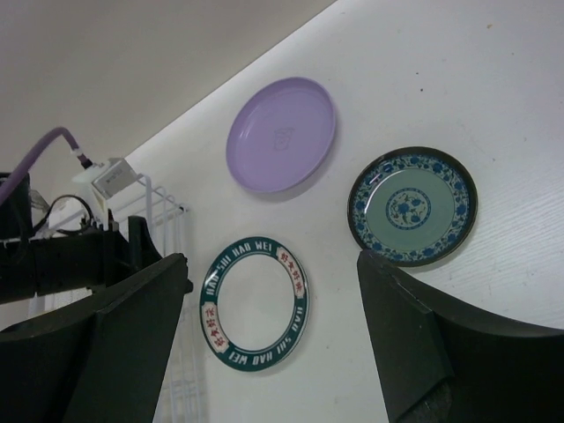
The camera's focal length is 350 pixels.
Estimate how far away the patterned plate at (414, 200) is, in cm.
42.1
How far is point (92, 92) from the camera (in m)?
0.619
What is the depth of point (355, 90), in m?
0.518
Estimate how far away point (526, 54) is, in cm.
40.8
